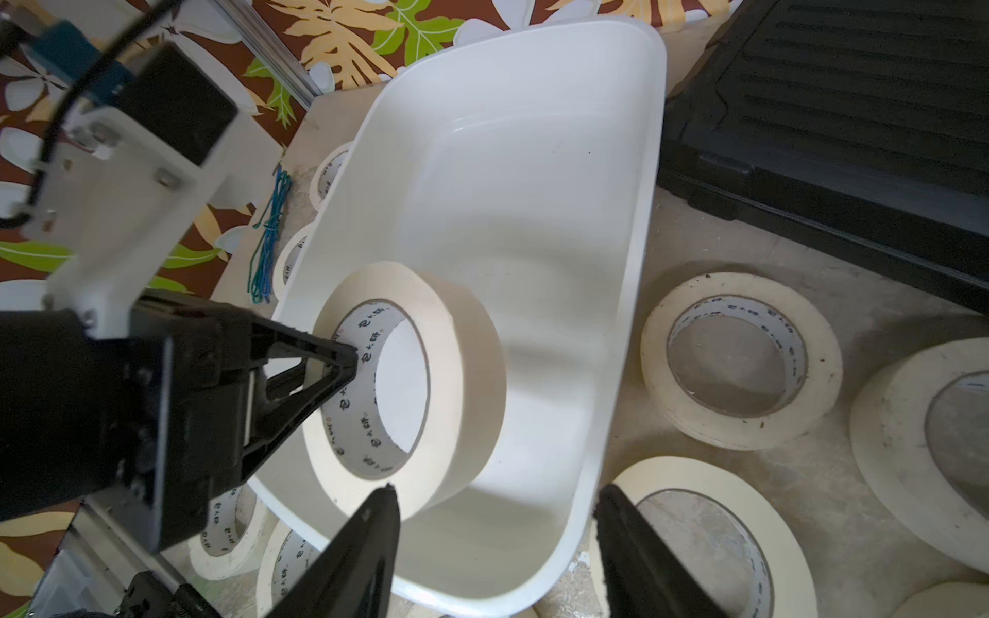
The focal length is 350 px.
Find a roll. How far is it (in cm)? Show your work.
Location: (753, 299)
Opposite edges: (741, 273), (741, 449)
Span in pixels = 449 - 273 = 176 px
Real span ≈ 11.4 cm
Distance = focal length · real span / span in pixels = 350 · 11.4 / 176 = 22.7 cm
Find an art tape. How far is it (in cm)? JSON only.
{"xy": [781, 595], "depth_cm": 19.1}
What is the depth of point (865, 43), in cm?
23.7
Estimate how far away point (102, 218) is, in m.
0.110
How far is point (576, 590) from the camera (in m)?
0.254
